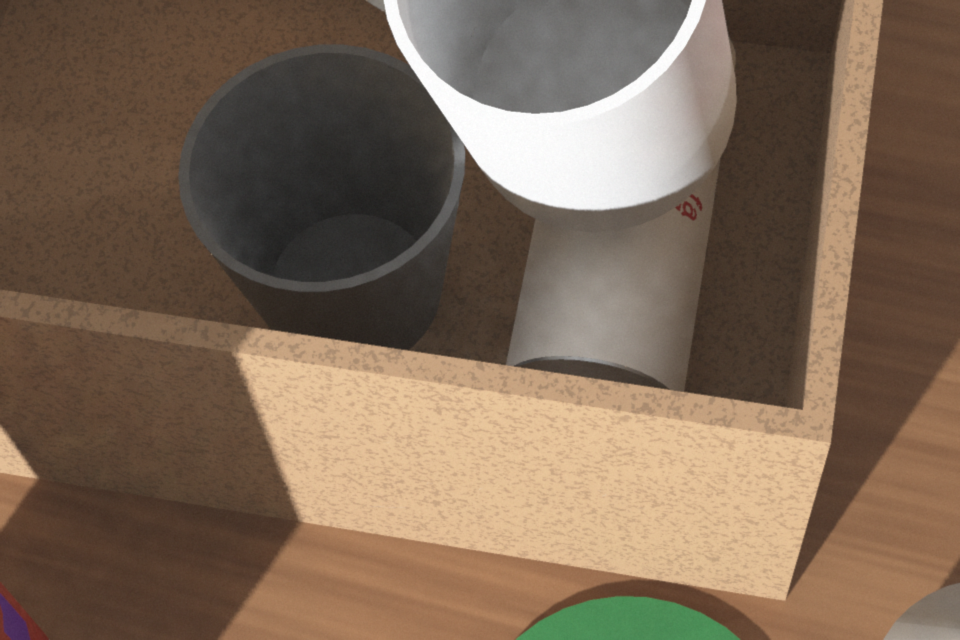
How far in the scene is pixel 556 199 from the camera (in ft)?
1.695

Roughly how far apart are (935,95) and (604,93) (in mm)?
144

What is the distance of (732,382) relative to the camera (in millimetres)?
591

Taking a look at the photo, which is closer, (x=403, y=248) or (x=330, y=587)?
(x=330, y=587)

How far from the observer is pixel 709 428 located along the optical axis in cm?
46.1

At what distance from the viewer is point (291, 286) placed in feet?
1.726

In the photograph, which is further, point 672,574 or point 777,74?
point 777,74

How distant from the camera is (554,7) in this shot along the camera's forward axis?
0.561 metres

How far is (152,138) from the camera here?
64.3cm

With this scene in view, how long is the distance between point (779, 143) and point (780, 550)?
0.525ft

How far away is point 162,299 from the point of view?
0.615m

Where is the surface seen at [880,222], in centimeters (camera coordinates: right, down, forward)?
(12.9, -3.2, 61.7)

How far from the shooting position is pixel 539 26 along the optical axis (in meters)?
0.561

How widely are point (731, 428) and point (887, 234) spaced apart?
180mm

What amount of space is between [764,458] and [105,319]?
16.8 cm

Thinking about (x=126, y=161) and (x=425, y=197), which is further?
(x=126, y=161)

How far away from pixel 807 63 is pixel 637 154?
0.178 meters

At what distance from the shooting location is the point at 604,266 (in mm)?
552

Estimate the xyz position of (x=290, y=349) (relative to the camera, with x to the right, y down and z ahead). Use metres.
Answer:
(-0.047, 0.007, 0.474)

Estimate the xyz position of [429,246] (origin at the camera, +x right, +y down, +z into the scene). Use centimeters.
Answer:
(-1.4, -2.1, 53.3)

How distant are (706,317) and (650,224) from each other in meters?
0.055
